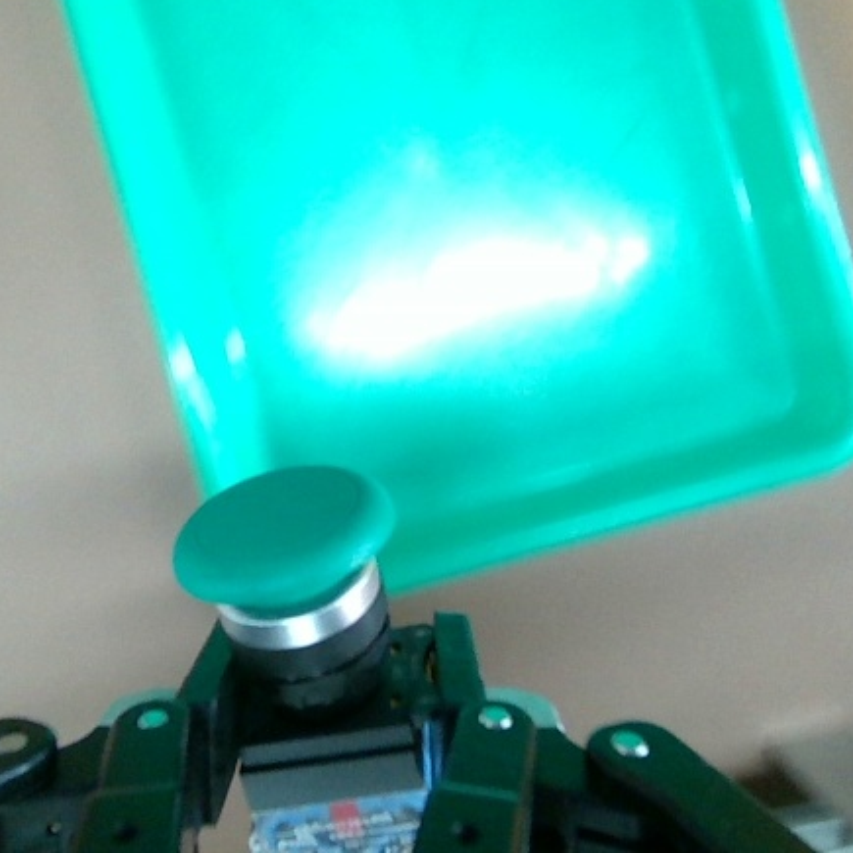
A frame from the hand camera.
The green-capped button at column 271, row 544 is how far from the green tray at column 481, row 206? I need it in cm. Just the number.
20.9
How far off is the green-capped button at column 271, row 544 from whoever took this picture? I need it in cm. Just the number.
12.6
What's the grasp width for the green-capped button at column 271, row 544? I need it in cm. Just the number.
3.7
